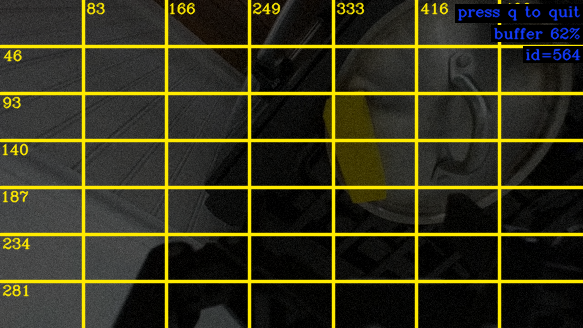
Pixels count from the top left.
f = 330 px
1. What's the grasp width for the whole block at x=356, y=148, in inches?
1 inch
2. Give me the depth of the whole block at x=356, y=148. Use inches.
9 inches
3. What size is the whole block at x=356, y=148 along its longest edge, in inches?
3 inches
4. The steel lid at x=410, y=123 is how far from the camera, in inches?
10 inches
